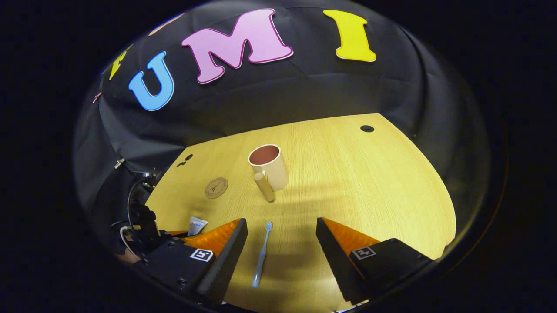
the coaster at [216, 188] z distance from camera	39.4 centimetres
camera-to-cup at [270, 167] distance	28.1 centimetres
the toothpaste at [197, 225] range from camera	28.2 centimetres
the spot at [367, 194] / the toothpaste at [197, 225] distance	41.8 centimetres
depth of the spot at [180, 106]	45.6 centimetres
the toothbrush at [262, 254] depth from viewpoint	20.7 centimetres
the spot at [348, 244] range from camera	8.0 centimetres
